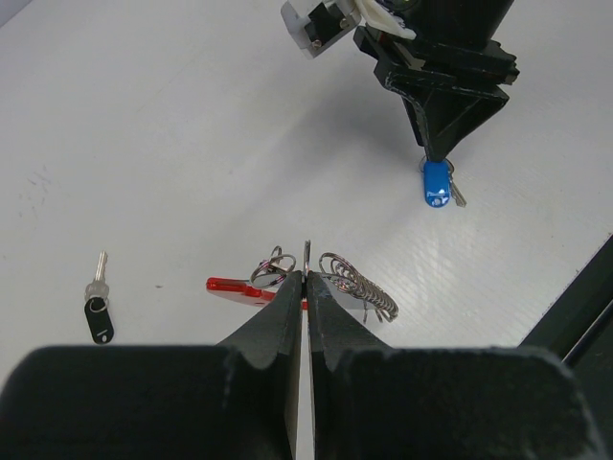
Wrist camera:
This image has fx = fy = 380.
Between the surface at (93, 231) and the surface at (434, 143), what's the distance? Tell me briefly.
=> About 0.346 m apart.
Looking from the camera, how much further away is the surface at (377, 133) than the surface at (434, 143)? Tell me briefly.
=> That's about 0.072 m.
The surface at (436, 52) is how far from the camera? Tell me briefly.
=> Estimated at 0.231 m.
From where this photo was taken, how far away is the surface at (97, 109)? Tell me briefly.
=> 0.432 m.
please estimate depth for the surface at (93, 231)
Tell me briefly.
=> 0.391 m or so.
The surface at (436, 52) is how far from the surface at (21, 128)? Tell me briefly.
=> approx 0.470 m
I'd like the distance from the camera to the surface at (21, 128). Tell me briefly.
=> Maybe 0.441 m.
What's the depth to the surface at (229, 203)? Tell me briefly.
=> I'd say 0.376 m.
